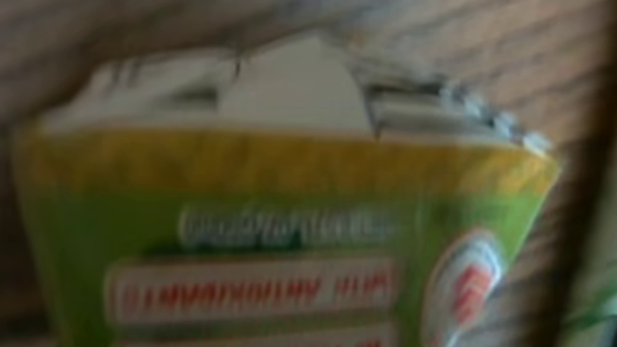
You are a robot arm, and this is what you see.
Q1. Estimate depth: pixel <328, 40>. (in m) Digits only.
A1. 0.097

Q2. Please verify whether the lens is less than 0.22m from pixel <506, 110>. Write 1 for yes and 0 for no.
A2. 1

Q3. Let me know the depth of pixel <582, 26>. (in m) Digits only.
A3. 0.100

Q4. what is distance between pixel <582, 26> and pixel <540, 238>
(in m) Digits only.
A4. 0.049

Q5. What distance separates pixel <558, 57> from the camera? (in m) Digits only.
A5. 0.102

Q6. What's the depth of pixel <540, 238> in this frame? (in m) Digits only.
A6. 0.112

